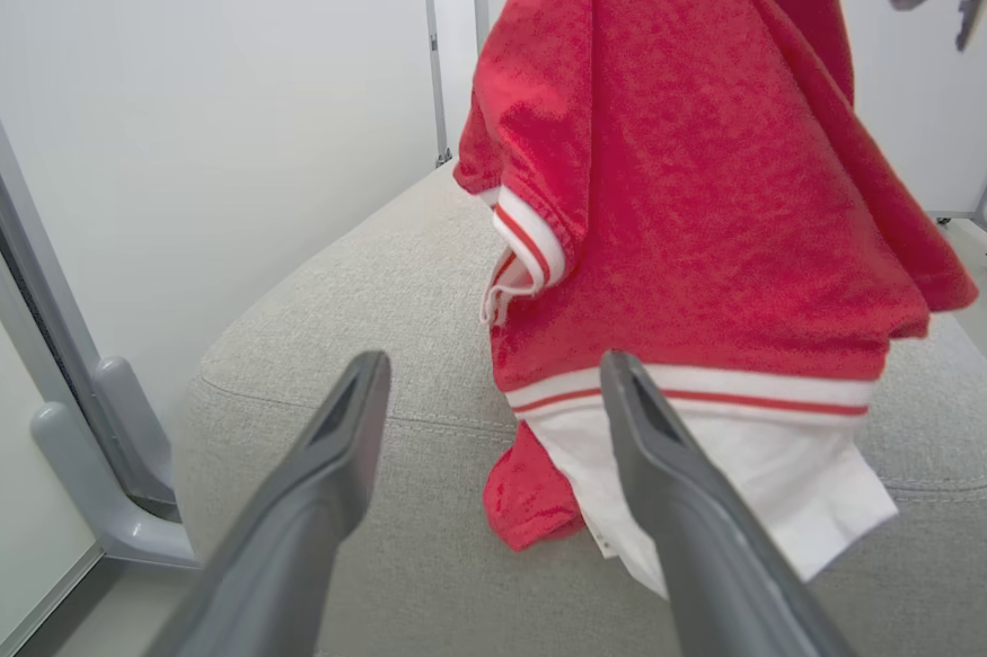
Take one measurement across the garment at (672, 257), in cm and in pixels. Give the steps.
Real size ≈ 15.6 cm
Edge pixels: (492, 275), (937, 233)
Apparent size = √((937 - 492)² + (275 - 233)²) = 447 px
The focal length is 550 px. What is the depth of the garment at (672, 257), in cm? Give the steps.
Depth = focal length × real size / apparent size = 550 × 15.6 / 447 = 19.2 cm
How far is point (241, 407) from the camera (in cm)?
35.0
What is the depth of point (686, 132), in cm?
18.2
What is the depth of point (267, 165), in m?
0.796
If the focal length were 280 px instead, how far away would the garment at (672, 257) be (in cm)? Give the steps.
Depth = focal length × real size / apparent size = 280 × 15.6 / 447 = 9.8 cm
